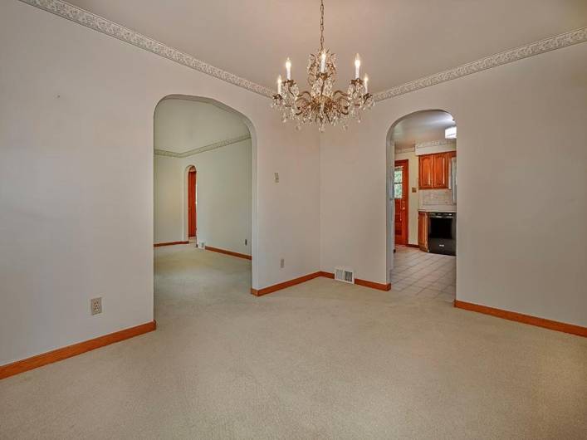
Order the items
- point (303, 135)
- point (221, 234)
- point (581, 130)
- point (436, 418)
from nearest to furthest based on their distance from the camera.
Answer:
point (436, 418) → point (581, 130) → point (303, 135) → point (221, 234)

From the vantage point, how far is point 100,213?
2.31 meters

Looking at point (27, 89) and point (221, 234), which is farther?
point (221, 234)

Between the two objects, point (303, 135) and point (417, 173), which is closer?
point (303, 135)

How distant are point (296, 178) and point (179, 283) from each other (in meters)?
2.39

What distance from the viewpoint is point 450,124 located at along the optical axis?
555cm

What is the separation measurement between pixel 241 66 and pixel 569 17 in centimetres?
296

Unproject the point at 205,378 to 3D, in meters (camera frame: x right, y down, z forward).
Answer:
(-0.61, 1.10, 1.87)

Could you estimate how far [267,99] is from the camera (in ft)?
11.9

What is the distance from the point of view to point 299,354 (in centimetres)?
218

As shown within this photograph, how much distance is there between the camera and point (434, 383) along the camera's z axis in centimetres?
182

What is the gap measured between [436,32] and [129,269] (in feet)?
11.5

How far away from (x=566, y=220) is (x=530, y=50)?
5.53ft

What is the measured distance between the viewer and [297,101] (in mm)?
2168

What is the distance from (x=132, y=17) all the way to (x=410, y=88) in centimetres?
306

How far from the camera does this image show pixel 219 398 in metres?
1.68

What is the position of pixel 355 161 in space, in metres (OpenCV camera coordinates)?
(0.92, -0.87, 4.01)

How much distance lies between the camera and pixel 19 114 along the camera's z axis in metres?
1.94

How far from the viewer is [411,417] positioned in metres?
1.53

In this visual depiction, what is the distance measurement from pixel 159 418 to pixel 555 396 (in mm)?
2376

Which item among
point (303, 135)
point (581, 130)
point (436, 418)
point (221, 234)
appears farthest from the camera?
point (221, 234)

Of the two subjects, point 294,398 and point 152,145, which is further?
point 152,145

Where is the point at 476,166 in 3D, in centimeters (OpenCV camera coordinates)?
(206, -60, 304)
